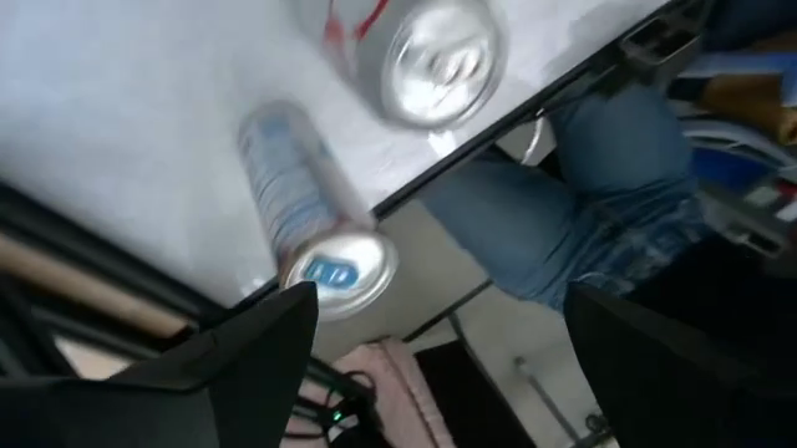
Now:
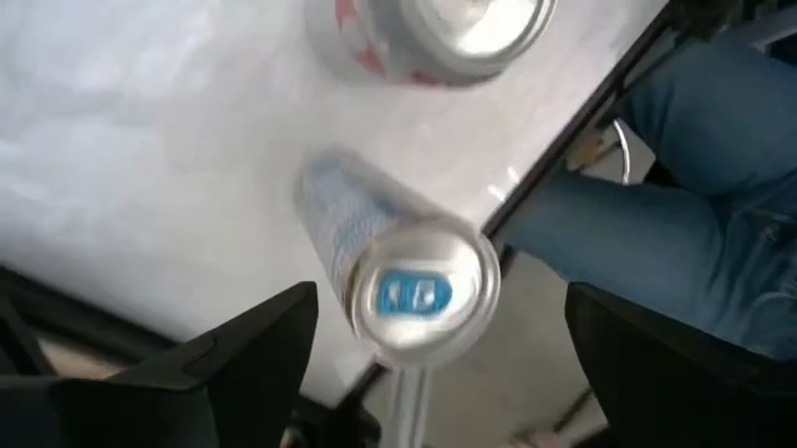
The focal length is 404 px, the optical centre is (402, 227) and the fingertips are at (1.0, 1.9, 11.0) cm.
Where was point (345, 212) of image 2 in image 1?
[292, 192]
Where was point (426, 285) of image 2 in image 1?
[342, 269]
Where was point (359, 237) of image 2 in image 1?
[301, 226]
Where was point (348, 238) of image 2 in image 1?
[292, 221]
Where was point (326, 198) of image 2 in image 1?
[275, 166]
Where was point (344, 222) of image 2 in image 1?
[290, 203]
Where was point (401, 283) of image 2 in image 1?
[325, 266]
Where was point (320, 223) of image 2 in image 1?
[264, 186]
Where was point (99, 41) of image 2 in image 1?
out of view
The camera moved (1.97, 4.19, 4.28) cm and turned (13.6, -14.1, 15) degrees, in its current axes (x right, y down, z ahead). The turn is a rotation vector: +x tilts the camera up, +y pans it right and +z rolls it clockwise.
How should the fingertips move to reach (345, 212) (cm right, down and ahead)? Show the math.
In image 1: (292, 192)
Lens distortion: small
With the camera's turn undone = (292, 192) rotated by (-13.6, 14.1, -15) degrees = (400, 304)
Parallax in y = 304 - 212 = 92 px
Pixels from centre = 304 - 227 = 77 px
Depth = (focal length * move down - pixels from centre * move ahead) / parallax = (404 * 4.19 - 77 * 4.28) / 92 = (1692.76 - 329.56) / 92 = 1363.2 / 92 = 14.8 cm
Right of the camera = (x - centre x) * depth / focal length = (345 - 402) * 14.8 / 404 = -2.1 cm
Down from the camera = (y - centre y) * depth / focal length = (212 - 227) * 14.8 / 404 = -0.5 cm
Offset = (right, down, depth) - fingertips = (-2.1, -0.5, 14.8) - (1.0, 1.9, 11.0) = (-3.1, -2.4, 3.8) cm
Between the fingers? no
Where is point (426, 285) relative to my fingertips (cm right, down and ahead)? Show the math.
In image 1: (342, 269)
Lens distortion: small
With the camera's turn undone = (342, 269) rotated by (-13.6, 14.1, -15) degrees = (468, 371)
Parallax in y = 371 - 285 = 86 px
Pixels from centre = 371 - 227 = 144 px
Depth = (focal length * move down - pixels from centre * move ahead) / parallax = (404 * 4.19 - 144 * 4.28) / 86 = (1692.76 - 616.32) / 86 = 1076.44 / 86 = 12.5 cm
Right of the camera = (x - centre x) * depth / focal length = (426 - 402) * 12.5 / 404 = 0.7 cm
Down from the camera = (y - centre y) * depth / focal length = (285 - 227) * 12.5 / 404 = 1.8 cm
Offset = (right, down, depth) - fingertips = (0.7, 1.8, 12.5) - (1.0, 1.9, 11.0) = (-0.3, -0.1, 1.5) cm
Between the fingers? maybe
